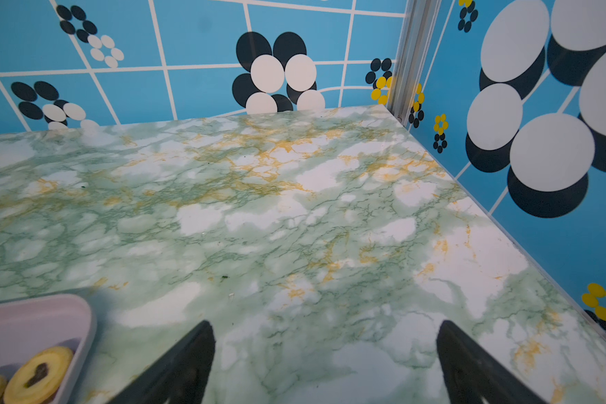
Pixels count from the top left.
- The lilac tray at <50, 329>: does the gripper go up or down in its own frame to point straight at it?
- Down.
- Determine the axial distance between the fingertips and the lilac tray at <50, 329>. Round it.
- 4cm.
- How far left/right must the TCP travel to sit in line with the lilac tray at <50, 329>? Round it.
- Left by 19cm.
